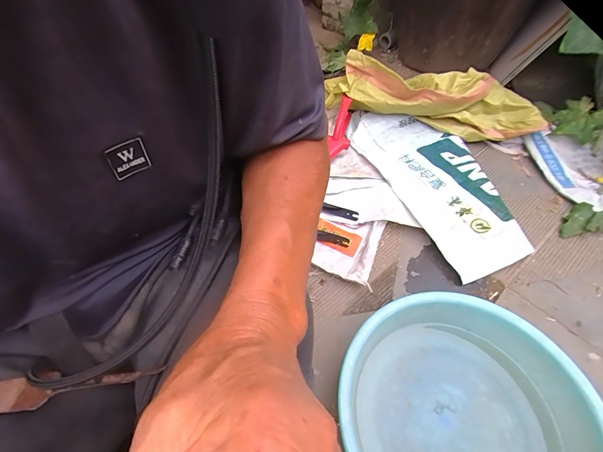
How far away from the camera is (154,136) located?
0.610 ft

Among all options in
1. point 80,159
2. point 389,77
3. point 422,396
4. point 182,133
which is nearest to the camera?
point 80,159

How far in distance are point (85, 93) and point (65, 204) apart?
6.6cm

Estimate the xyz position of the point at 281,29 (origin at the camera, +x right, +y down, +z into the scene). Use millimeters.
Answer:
(-13, -122, 192)

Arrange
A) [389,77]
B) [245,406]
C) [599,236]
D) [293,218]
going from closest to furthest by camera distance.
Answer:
[245,406], [293,218], [599,236], [389,77]

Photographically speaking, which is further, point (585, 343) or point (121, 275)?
point (585, 343)

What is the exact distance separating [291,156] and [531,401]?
1.944ft

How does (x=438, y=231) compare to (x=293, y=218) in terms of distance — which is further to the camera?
(x=438, y=231)

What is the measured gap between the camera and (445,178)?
86.7cm

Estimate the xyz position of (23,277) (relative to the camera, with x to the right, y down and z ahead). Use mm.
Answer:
(-178, 33, 197)

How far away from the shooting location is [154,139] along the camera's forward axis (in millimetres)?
187

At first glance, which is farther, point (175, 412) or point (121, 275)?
point (121, 275)

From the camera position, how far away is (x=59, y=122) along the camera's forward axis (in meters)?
0.148

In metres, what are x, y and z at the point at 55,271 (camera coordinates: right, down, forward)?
(-0.169, 0.031, 0.212)

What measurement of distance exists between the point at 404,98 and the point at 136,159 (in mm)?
926

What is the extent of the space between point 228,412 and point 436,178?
892mm

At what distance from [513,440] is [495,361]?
0.119m

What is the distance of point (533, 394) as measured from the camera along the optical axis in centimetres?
52.1

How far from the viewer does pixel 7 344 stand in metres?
0.229

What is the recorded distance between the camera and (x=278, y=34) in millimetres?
191

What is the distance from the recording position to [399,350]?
1.998ft

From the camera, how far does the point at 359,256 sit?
76.6 centimetres

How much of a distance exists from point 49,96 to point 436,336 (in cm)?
66.9
